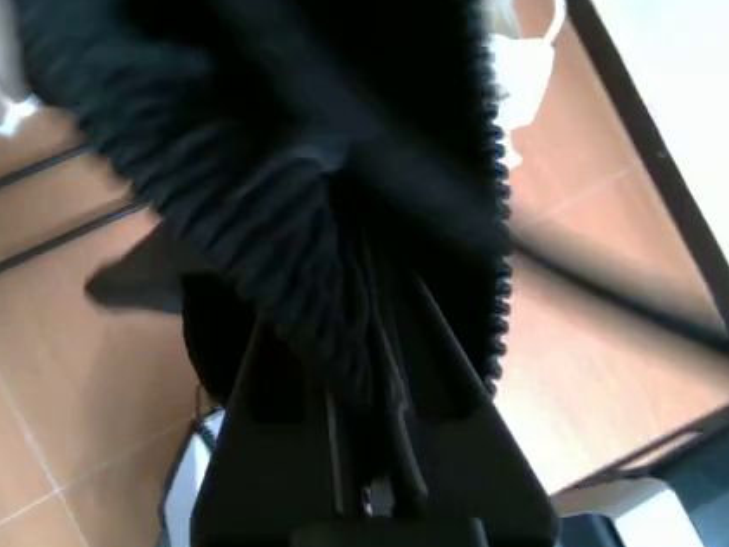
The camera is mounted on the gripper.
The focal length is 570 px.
the point at [63, 433] z distance from camera: 113cm
camera depth of the point at [599, 51]: 164cm
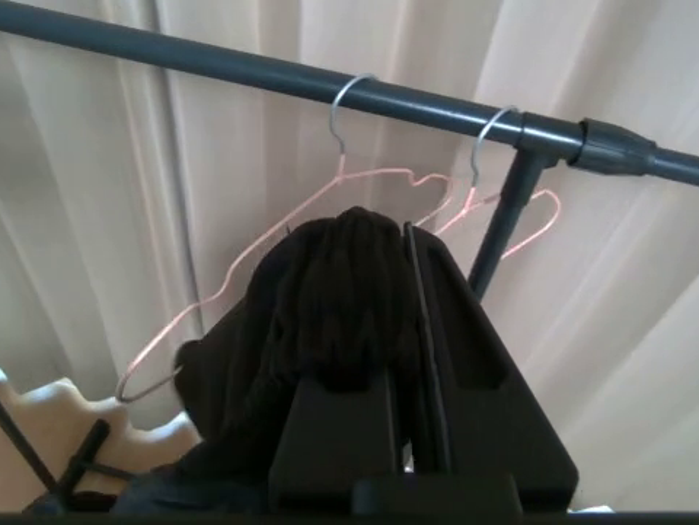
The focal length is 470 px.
the point at [124, 368] z distance from camera: 116cm
camera depth of the point at [38, 362]: 128cm
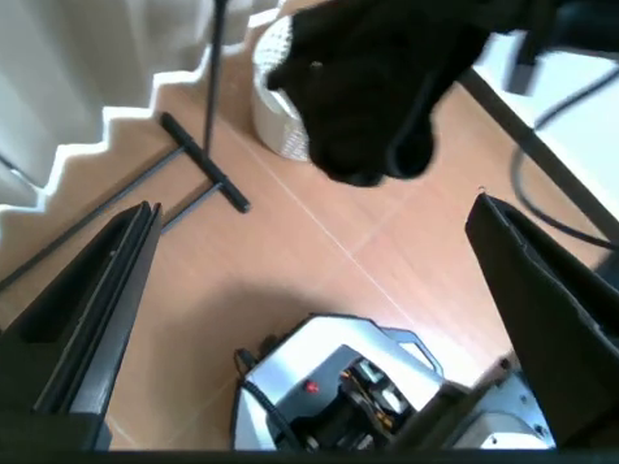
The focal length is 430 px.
the point at [198, 416] z distance from camera: 120cm
camera depth of the point at [31, 83]: 89cm
